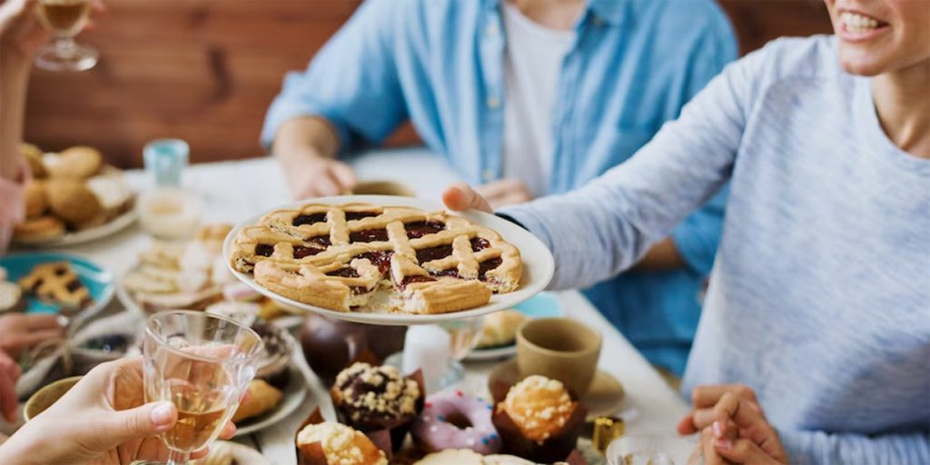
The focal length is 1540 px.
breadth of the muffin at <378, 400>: 0.08 m
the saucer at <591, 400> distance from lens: 1.49 m
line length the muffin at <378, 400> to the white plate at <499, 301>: 0.20 m
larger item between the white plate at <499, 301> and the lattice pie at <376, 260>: the white plate
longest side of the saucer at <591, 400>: 0.13 m
